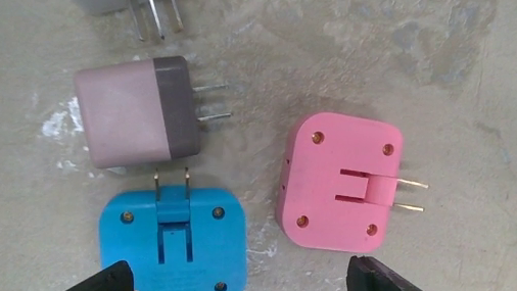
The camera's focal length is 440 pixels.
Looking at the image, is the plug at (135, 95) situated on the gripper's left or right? left
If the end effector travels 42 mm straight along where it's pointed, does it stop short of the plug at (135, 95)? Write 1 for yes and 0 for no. 1
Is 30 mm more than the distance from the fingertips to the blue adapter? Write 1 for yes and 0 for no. 0
